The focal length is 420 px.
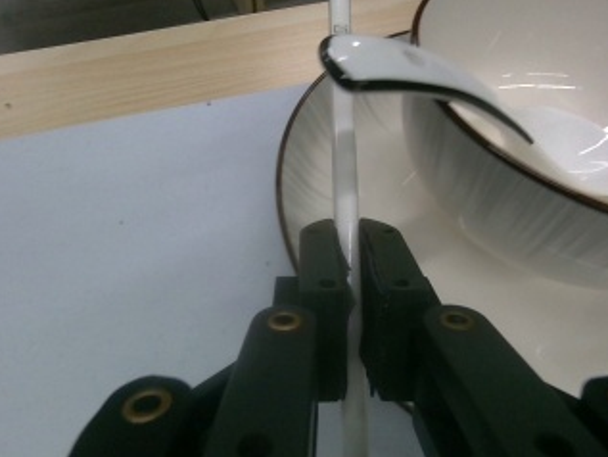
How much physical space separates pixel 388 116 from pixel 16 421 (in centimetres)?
17.5

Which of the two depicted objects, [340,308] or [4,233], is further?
[4,233]

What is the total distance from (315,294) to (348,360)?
1.5 centimetres

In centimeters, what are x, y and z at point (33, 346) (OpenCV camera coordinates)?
(-9.0, 4.0, 13.9)

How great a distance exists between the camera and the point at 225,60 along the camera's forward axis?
25.5 centimetres

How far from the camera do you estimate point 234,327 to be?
0.471 feet

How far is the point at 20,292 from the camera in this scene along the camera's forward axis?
0.149 metres

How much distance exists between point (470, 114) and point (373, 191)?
2.51 inches

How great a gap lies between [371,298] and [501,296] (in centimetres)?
8.6

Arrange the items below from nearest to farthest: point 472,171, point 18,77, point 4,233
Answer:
point 472,171 < point 4,233 < point 18,77

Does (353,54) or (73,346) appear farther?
(73,346)

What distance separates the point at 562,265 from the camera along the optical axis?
0.338 feet

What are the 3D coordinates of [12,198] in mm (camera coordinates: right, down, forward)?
(-119, -12, 170)

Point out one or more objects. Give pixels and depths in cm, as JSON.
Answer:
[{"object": "bowl", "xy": [591, 114], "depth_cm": 15.6}, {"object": "spoon", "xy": [438, 79], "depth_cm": 9.1}]

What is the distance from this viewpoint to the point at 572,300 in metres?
0.143

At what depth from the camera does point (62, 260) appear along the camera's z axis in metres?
0.156

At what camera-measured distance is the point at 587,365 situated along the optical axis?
133 millimetres

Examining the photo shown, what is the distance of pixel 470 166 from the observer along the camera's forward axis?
99 millimetres
